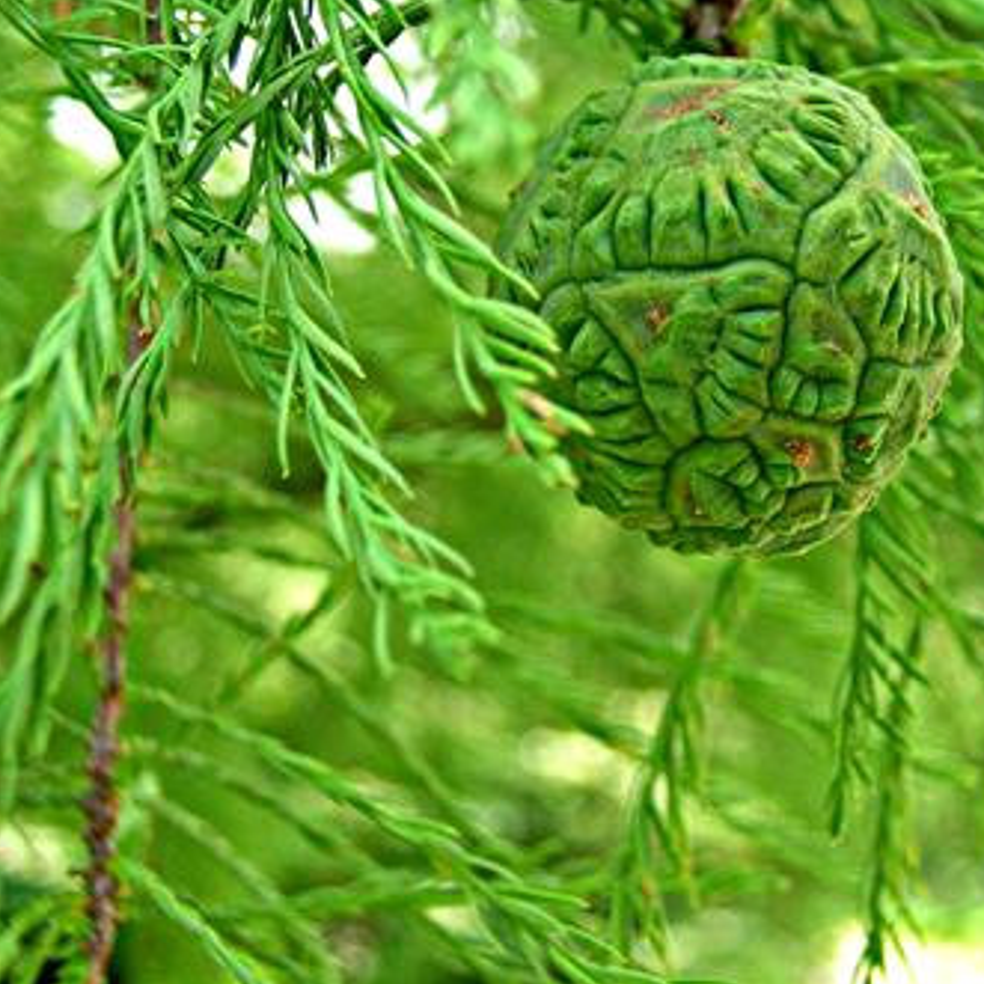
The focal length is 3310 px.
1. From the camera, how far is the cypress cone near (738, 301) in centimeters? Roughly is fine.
18cm.
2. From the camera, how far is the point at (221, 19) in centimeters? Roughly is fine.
18cm.
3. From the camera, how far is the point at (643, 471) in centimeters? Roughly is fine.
19cm.
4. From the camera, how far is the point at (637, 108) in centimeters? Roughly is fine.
19cm.
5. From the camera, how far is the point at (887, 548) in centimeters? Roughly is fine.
23cm.
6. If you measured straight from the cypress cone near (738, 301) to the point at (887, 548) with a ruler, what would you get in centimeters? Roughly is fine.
5cm.
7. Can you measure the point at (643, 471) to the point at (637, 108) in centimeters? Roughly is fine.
2cm.
